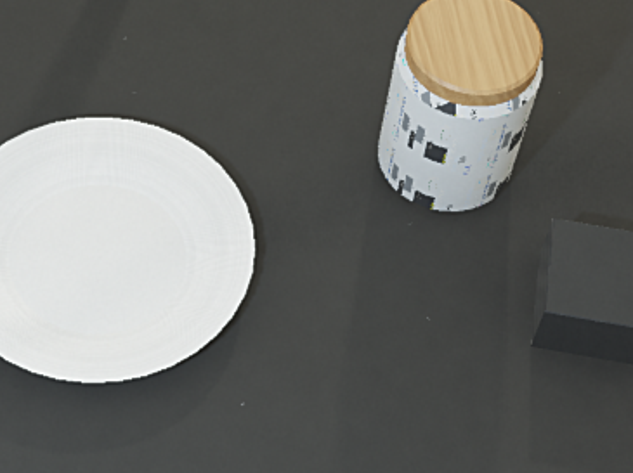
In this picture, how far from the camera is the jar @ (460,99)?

~38 inches

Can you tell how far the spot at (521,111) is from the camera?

~39 inches

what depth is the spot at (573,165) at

~43 inches

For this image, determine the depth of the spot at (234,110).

~43 inches

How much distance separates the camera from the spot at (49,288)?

~39 inches

